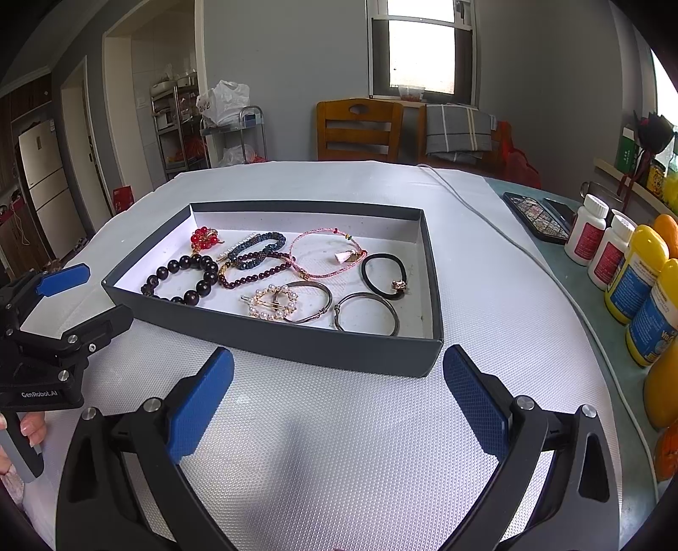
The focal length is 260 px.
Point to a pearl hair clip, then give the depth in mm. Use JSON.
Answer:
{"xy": [273, 303], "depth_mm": 207}

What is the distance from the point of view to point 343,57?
2.956 feet

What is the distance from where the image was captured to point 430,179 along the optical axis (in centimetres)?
45.1

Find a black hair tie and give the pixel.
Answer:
(384, 276)

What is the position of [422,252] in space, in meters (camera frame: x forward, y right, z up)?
(0.227, 0.079, 0.023)

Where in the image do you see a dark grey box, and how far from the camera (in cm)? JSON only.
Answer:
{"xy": [297, 343], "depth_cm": 15.2}

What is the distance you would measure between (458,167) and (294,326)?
1.107 meters

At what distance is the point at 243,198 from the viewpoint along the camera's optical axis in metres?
0.404

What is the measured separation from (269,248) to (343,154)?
104.9 centimetres

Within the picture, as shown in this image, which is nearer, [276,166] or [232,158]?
[276,166]

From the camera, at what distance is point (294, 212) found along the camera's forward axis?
0.284m

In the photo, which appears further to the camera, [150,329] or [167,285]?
[167,285]

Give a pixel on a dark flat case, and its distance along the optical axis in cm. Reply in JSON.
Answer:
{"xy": [538, 221], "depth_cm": 31.1}

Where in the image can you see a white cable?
(500, 232)

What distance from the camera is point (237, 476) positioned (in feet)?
0.347

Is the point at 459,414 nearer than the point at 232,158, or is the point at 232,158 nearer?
the point at 459,414

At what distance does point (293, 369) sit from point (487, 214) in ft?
1.133

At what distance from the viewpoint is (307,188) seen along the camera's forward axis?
0.419m

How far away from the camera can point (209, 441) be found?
4.76 inches

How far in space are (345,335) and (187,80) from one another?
2.775 m

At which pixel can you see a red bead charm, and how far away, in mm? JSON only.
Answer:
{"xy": [204, 237], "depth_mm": 273}

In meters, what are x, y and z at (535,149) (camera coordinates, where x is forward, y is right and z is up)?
(0.764, 0.850, 0.549)

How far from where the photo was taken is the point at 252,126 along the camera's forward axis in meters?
1.085
